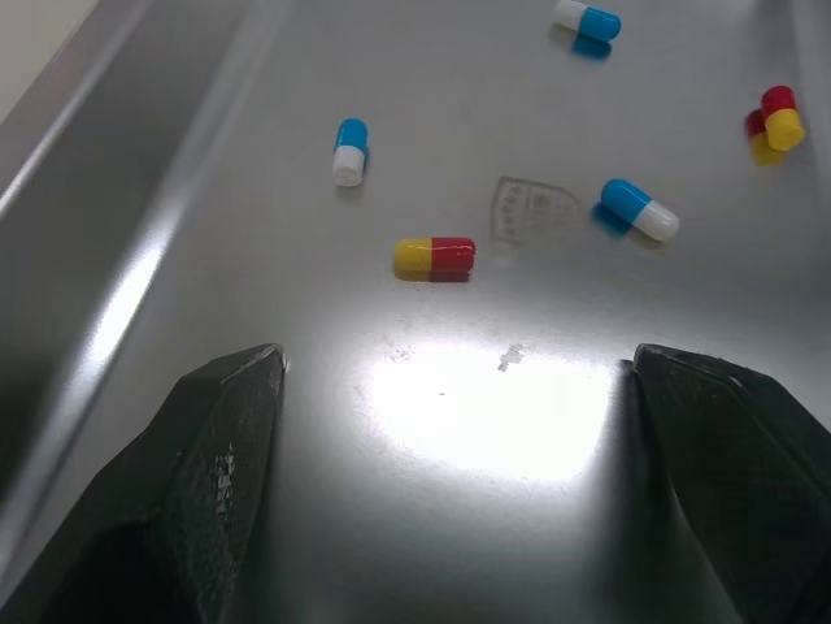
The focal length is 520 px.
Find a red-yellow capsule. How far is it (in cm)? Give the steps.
Pixel: (443, 254)
Endpoints: (394, 254), (474, 254)
Apparent size = 474 − 394 = 80 px
Real size ≈ 1.7 cm
Distance = focal length × real size / apparent size = 520 × 1.7 / 80 = 11.1 cm
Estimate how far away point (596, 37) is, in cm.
14.8
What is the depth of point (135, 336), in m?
0.102
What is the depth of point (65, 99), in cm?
10.4
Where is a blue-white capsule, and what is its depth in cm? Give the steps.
Pixel: (351, 146)
Endpoints: (348, 184), (353, 118)
Apparent size = √((353 − 348)² + (184 − 118)²) = 66 px
Real size ≈ 1.6 cm
Distance = focal length × real size / apparent size = 520 × 1.6 / 66 = 12.6 cm
